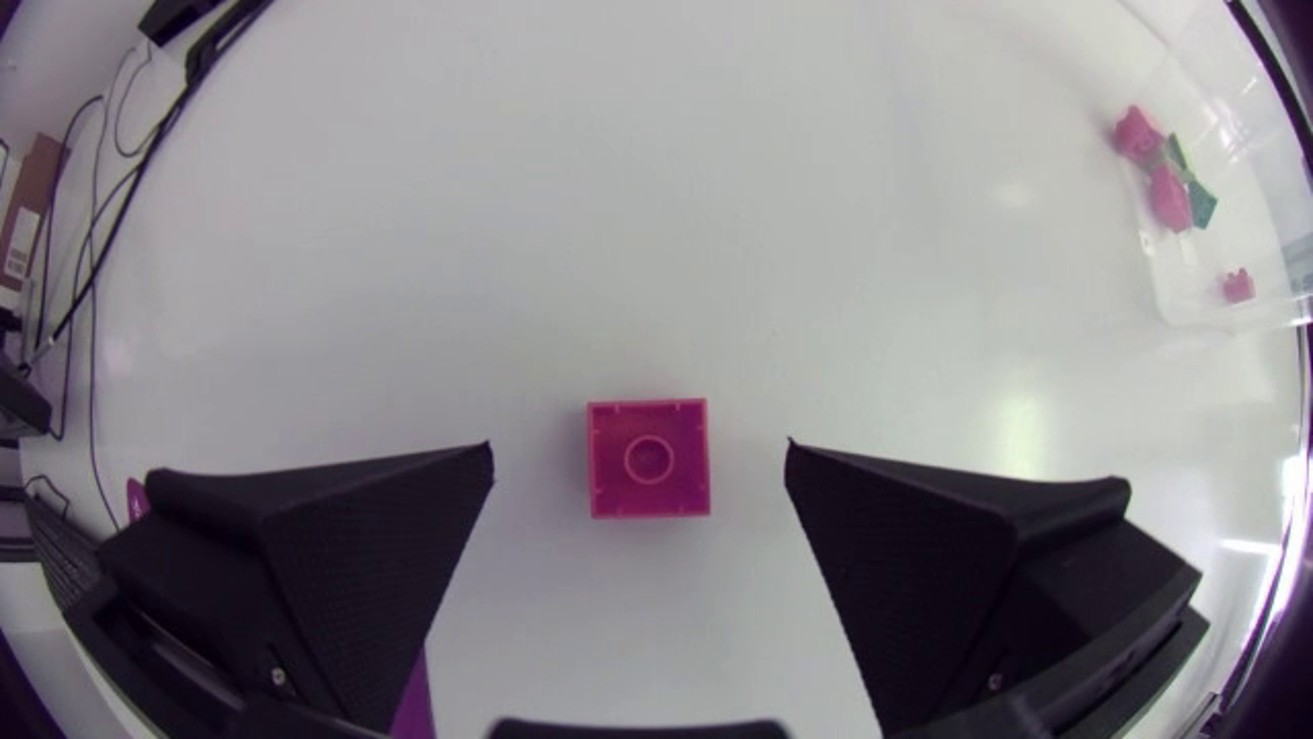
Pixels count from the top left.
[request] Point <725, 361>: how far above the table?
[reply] roughly 0 mm
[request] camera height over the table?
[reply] roughly 145 mm
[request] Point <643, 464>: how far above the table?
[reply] roughly 19 mm
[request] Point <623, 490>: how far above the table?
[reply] roughly 20 mm
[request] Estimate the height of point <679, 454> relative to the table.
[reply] roughly 19 mm
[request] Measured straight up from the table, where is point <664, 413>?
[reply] roughly 19 mm
